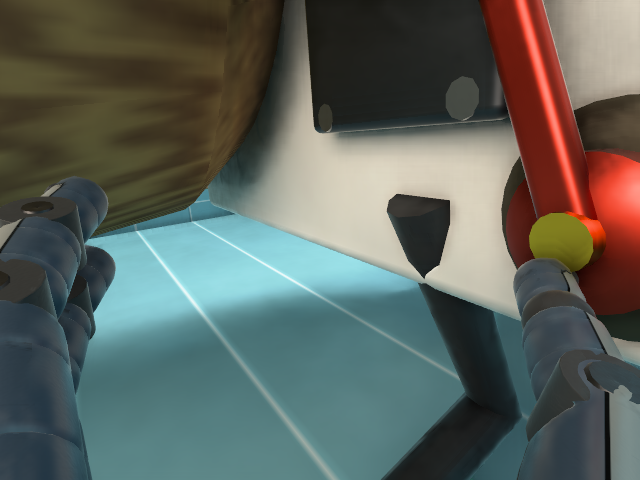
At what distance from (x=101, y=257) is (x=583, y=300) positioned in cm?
14.3

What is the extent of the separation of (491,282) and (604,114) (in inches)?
3.62

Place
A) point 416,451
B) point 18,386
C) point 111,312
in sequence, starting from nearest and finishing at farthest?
point 18,386, point 416,451, point 111,312

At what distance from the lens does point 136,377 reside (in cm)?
56.3

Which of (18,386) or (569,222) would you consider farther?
(569,222)

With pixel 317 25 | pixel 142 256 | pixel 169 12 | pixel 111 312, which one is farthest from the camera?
pixel 142 256

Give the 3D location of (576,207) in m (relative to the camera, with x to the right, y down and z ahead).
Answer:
(0.081, -0.010, 0.123)

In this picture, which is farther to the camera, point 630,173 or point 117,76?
point 117,76

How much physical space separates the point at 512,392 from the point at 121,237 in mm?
1487

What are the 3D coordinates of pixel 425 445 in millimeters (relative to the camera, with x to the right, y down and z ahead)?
(79, 154, 291)

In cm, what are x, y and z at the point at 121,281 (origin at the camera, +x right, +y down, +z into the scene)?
(-50.0, 10.4, 97.9)

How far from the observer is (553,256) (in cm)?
12.8

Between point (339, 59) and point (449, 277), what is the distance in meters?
0.14

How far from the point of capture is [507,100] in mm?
135

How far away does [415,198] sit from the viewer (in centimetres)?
23.0

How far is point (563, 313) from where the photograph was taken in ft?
0.32

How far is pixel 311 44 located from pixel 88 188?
194mm

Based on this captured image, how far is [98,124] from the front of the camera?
0.25m

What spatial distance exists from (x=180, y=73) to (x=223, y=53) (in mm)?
32

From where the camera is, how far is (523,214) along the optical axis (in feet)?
0.47

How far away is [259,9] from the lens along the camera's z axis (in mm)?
281

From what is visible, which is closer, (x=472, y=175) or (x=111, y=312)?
(x=472, y=175)

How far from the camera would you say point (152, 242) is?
1.36 m
